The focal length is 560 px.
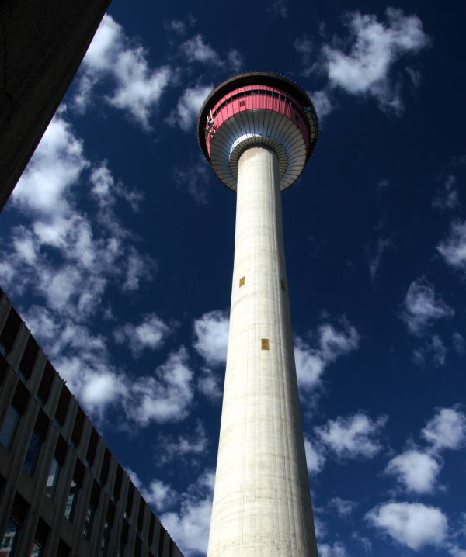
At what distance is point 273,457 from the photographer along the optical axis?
3117 cm

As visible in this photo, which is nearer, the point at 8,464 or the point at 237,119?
the point at 8,464

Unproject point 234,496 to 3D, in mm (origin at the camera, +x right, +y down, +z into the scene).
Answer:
(103, 11650, 30062)

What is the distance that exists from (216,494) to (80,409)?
10.3 meters

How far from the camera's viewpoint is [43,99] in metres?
4.09

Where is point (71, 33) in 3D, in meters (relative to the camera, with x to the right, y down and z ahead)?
(-1.21, -1.84, 4.23)

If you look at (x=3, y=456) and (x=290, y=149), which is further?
(x=290, y=149)

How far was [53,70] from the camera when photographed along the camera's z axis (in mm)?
4129

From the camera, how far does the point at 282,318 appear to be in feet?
129

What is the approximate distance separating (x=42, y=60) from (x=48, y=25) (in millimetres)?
234

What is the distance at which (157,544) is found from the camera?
151 ft

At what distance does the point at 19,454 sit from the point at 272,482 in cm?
1300

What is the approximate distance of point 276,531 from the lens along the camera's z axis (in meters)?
28.2

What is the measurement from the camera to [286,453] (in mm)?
31656

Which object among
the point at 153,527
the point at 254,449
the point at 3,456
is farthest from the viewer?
the point at 153,527

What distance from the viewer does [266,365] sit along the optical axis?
35.7 meters

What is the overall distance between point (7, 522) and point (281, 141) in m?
43.8

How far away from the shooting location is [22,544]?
27.4 m

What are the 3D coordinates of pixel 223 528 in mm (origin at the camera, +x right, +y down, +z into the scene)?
(-508, 13097, 29500)

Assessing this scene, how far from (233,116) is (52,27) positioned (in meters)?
56.2

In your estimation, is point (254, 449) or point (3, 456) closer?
point (3, 456)

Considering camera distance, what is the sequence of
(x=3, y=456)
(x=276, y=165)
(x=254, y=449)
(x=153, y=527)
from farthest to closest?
(x=276, y=165) → (x=153, y=527) → (x=254, y=449) → (x=3, y=456)

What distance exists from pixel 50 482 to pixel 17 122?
31.2 metres
